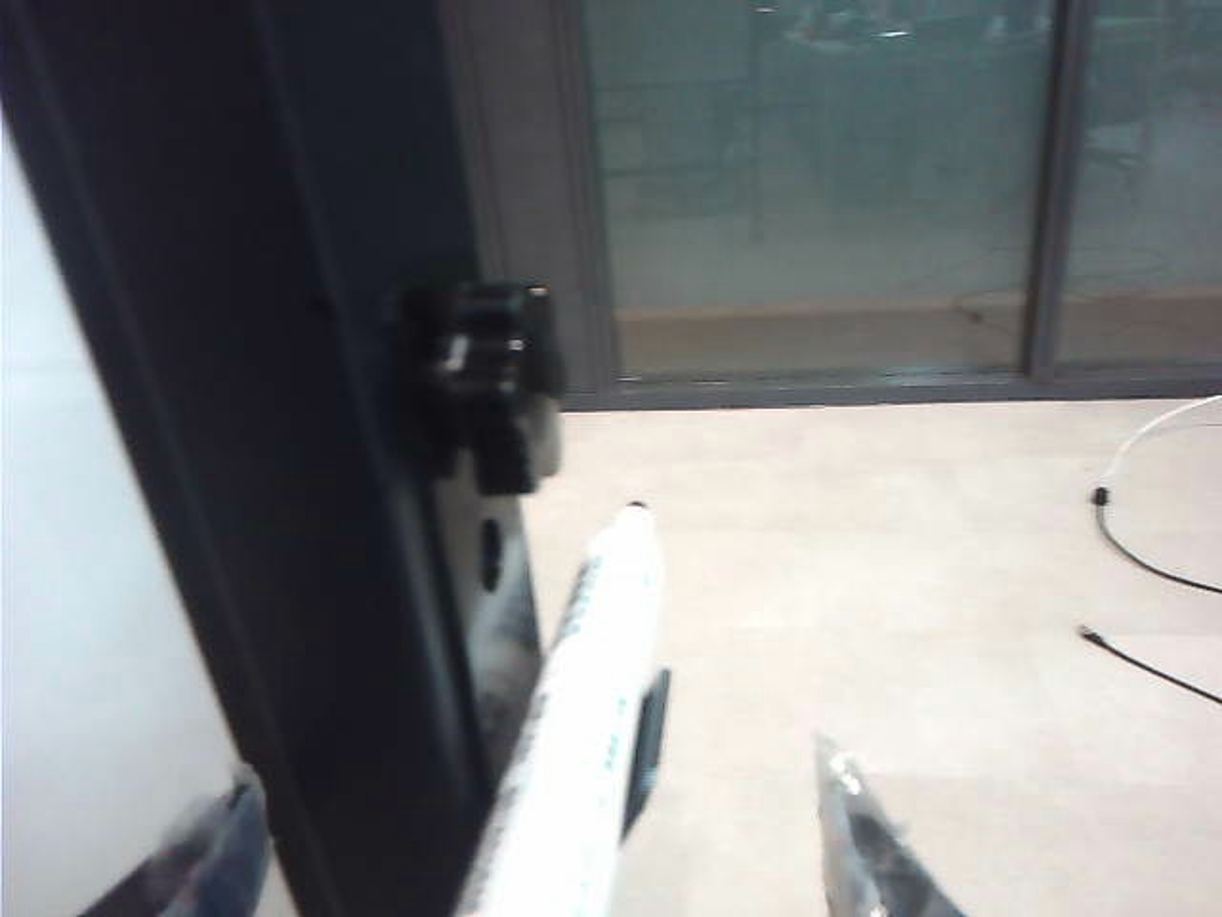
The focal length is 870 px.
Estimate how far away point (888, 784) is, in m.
1.141
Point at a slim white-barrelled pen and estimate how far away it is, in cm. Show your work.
Location: (585, 728)
Edges: (531, 703), (661, 750)
Apparent size = sqrt((661 - 531)^2 + (750 - 703)^2) = 138 px
Real size ≈ 1.8 cm
Distance = focal length * real size / apparent size = 870 * 1.8 / 138 = 11.3 cm
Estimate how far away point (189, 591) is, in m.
0.096
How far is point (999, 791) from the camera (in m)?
1.112
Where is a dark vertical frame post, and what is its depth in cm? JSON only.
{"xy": [285, 476], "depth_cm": 8.1}
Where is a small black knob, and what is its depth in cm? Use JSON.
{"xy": [484, 371], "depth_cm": 8.5}
